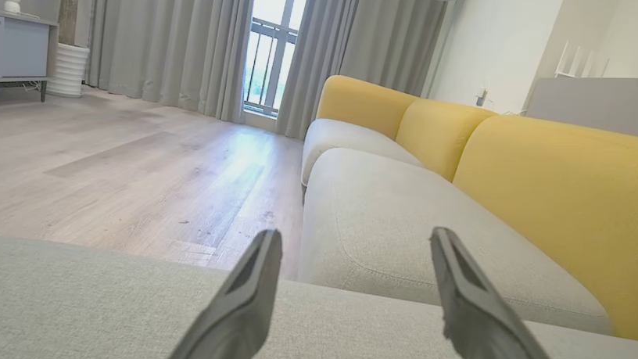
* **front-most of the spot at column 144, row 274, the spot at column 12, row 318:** The spot at column 12, row 318.
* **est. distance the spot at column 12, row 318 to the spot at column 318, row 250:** 20.0 in.
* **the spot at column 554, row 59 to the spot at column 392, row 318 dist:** 73.4 in.
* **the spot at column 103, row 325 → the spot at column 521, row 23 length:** 92.3 in.
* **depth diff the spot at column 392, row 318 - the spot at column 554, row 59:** -53.8 in.
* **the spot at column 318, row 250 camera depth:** 29.0 in.
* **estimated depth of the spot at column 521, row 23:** 79.8 in.
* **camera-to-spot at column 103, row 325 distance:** 11.5 in.
